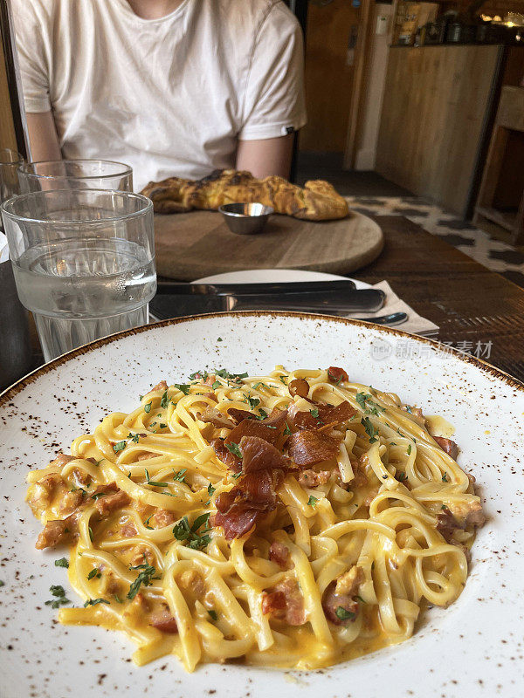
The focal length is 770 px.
camera range to the diced bacon piece located at <247, 502> (millimetres) = 366
greater camera distance (the silver knife located at <268, 303>, the creamy linguine pasta located at <258, 520>) = silver knife
the drinking glass of water located at <75, 175> depth value (millimetres) = 557
camera range to the white paper napkin located at <399, 307> (millimetres) = 545
3D distance between the white paper napkin located at <399, 307> and the creamy linguine pasta located at <258, 520> (millimetres) = 228
the spot at <361, 466> camera depth (millimetres) = 413
